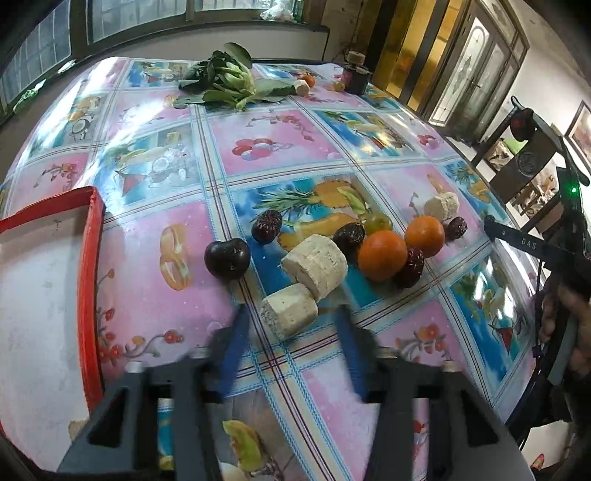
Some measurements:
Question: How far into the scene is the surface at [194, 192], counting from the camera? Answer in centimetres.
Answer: Roughly 17.8 centimetres from the viewpoint.

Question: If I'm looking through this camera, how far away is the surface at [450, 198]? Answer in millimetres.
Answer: Roughly 189 millimetres from the viewpoint.

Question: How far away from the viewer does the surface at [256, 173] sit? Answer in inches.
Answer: Around 7.9 inches.

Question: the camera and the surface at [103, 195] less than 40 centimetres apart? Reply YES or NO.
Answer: YES

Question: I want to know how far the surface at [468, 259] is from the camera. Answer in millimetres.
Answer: The surface at [468, 259] sits about 191 millimetres away.

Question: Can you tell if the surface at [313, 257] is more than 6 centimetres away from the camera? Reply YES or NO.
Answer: YES

